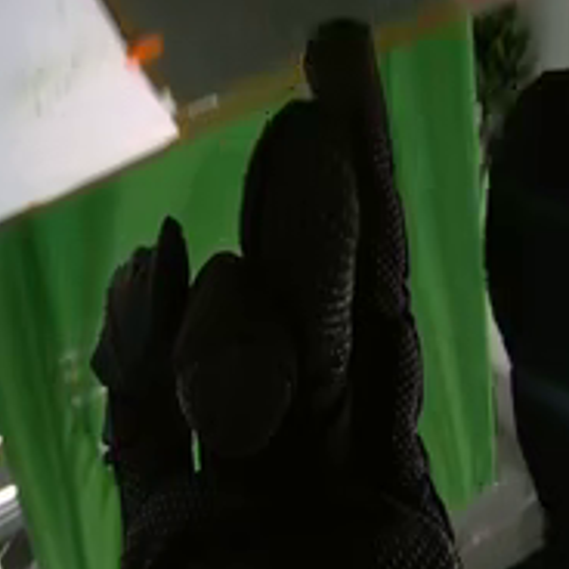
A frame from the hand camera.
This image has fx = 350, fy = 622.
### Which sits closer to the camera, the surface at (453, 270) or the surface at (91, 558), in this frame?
Closer: the surface at (91, 558)

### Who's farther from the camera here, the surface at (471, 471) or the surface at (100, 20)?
The surface at (471, 471) is more distant.

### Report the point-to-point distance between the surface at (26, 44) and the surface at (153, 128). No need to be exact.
Around 17 centimetres, point to point.

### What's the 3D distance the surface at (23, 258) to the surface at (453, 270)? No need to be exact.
It comes to 163 centimetres.

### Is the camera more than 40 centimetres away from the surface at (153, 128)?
No.

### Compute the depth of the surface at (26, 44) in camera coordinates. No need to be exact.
About 13 centimetres from the camera.

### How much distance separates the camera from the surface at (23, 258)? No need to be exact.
I'd estimate 116 centimetres.

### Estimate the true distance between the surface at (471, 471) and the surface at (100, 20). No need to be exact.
Approximately 181 centimetres.

